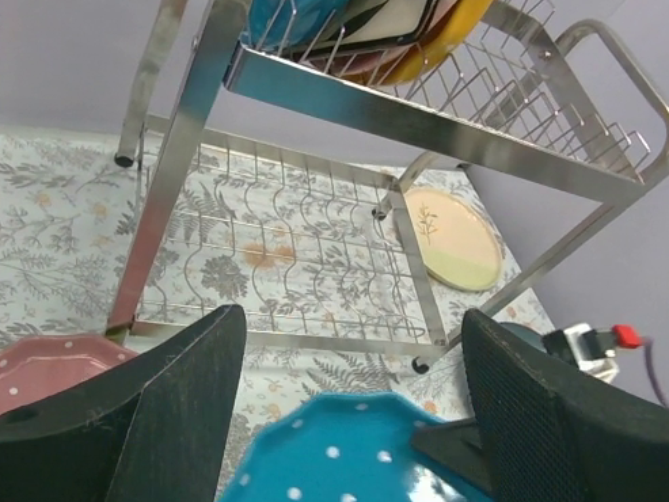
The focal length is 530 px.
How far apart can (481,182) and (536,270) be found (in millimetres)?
558

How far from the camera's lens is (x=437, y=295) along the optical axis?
31.55 inches

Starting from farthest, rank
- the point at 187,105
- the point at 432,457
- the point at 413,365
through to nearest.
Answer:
the point at 413,365 → the point at 432,457 → the point at 187,105

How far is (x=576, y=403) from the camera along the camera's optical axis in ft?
0.26

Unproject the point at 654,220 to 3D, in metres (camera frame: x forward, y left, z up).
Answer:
(0.788, -0.489, 0.047)

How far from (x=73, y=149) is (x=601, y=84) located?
0.80m

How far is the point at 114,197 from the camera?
2.097ft

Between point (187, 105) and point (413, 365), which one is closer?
point (187, 105)

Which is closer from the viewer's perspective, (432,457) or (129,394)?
(129,394)

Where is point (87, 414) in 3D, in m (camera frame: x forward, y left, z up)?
(0.075, 0.034, -0.023)

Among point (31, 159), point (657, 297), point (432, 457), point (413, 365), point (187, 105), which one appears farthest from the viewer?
point (657, 297)

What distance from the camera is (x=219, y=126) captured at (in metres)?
0.77

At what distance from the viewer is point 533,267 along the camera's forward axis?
1.783 feet

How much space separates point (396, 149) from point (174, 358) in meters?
0.88

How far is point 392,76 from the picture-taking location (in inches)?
14.04

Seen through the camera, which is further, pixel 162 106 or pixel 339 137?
pixel 339 137

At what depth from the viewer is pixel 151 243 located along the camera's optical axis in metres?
0.40

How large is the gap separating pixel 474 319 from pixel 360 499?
0.890 ft

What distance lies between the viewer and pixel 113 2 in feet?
1.89

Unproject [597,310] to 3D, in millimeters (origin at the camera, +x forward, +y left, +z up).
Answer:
(863, -437, -98)

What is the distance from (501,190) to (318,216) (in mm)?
432

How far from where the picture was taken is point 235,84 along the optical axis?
11.81 inches

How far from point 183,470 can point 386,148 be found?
0.87 metres
